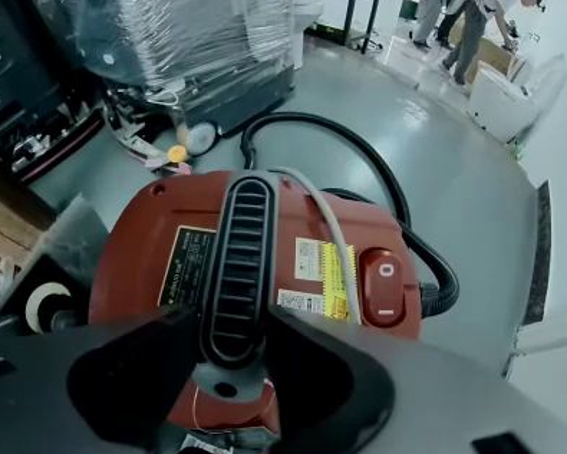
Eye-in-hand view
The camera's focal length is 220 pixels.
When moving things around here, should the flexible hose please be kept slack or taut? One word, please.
Slack
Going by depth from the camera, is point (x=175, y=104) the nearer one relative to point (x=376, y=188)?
Yes
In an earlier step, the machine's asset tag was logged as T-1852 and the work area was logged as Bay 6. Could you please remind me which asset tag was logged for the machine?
The asset tag logged for the machine was T-1852.
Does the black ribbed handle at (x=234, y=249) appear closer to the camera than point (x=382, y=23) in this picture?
Yes
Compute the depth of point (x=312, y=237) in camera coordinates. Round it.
15 centimetres
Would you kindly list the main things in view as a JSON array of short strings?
["red machine", "black ribbed handle", "black hose", "rocker switch", "yellow label", "plastic-wrapped equipment", "people in the background"]
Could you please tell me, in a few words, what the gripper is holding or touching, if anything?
It appears to be at the black ribbed handle
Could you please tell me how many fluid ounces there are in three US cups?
Three US cups equal 24 US fluid ounces.
